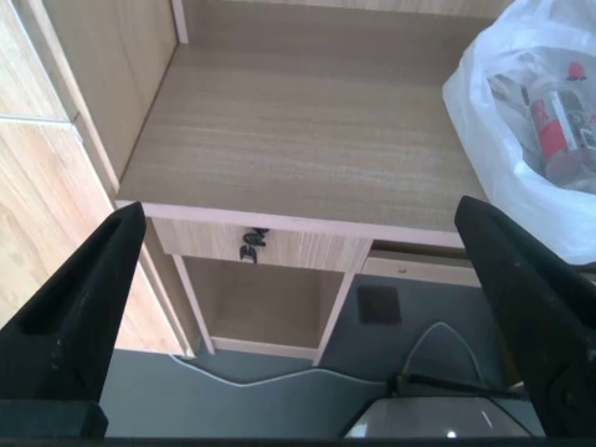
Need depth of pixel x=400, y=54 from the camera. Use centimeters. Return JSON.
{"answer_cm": 67}
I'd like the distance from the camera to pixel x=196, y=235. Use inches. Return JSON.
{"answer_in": 21}
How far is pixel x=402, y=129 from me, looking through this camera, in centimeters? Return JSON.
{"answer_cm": 57}
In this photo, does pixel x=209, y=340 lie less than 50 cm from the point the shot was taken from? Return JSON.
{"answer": false}
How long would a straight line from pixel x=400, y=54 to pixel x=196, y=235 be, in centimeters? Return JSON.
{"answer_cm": 44}
